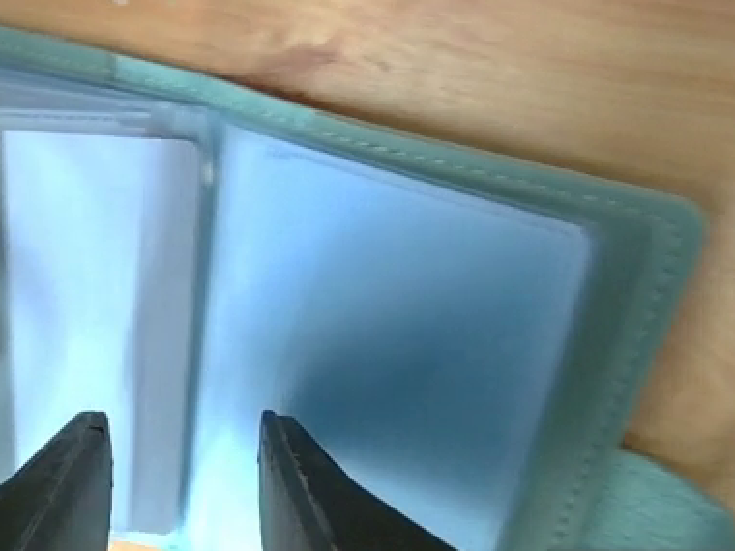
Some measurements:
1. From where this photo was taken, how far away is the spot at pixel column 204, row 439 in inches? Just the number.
6.6
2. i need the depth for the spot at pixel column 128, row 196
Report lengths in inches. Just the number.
5.7
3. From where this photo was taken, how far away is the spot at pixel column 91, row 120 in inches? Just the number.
5.8
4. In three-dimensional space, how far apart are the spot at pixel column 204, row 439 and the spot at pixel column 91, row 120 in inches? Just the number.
2.7
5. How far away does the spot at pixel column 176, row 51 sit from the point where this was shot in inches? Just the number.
5.9
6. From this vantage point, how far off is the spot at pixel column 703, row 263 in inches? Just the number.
5.2
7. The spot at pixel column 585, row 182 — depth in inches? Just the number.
5.3
